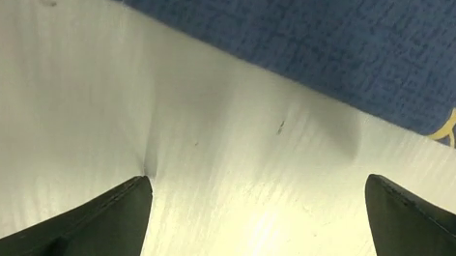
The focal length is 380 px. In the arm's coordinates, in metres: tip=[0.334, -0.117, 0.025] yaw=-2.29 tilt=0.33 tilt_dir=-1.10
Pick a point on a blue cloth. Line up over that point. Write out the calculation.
Blue cloth: pixel (387, 6)
Where the gripper would land: (254, 173)
Offset right in the picture: about 0.044 m
Offset up in the picture: about 0.067 m
Picture right, in the arm's axes = (cos(yaw), sin(yaw)) = (cos(-2.29), sin(-2.29)) = (-0.659, -0.752)
Picture up, in the arm's axes = (-sin(yaw), cos(yaw)) = (0.752, -0.659)
Move = offset right * picture right + offset up * picture up = 0.044 * (-0.659, -0.752) + 0.067 * (0.752, -0.659) = (0.021, -0.077) m
Target = tip + move = (0.334, -0.117) + (0.021, -0.077) = (0.355, -0.194) m
Length of the move = sqrt(0.021^2 + (-0.077)^2) = 0.080 m
Already lined up (within 0.02 m)? 0.080 >= 0.02, so no
